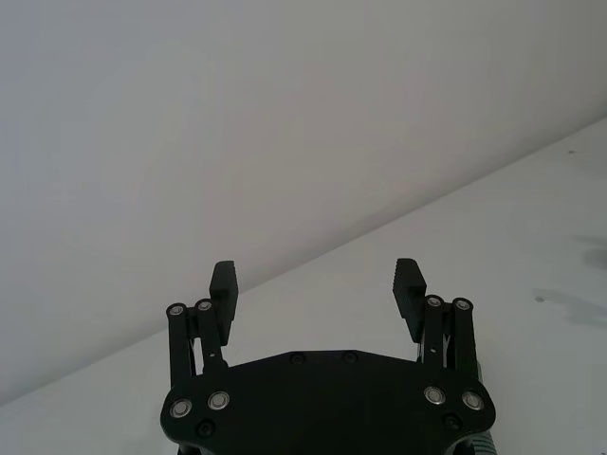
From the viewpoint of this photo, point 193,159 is 13.0 inches away.
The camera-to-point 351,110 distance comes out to 15.6 inches.
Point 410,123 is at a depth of 17.5 inches.
